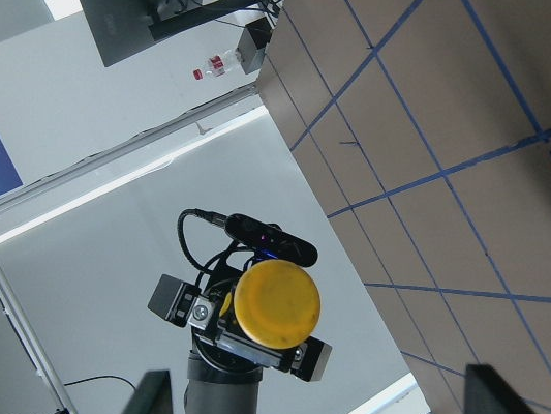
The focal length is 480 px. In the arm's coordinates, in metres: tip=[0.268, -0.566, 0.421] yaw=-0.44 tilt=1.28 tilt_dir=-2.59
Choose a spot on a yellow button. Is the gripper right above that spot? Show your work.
Yellow button: pixel (276, 297)
Where the gripper would land: right of the picture
Gap right in the picture: about -0.043 m
Gap up in the picture: about -0.039 m
Picture right, in the arm's axes = (cos(yaw), sin(yaw)) = (cos(-0.44), sin(-0.44)) = (0.905, -0.426)
Picture up, in the arm's axes = (-sin(yaw), cos(yaw)) = (0.426, 0.905)
Move = gap right * picture right + gap up * picture up = -0.043 * (0.905, -0.426) + (-0.039) * (0.426, 0.905) = (-0.056, -0.017) m
New position = tip + move = (0.268, -0.566) + (-0.056, -0.017) = (0.212, -0.583) m
Length of the move = sqrt((-0.056)^2 + (-0.017)^2) = 0.059 m
Lined up (within 0.02 m)? 0.059 >= 0.02, so no
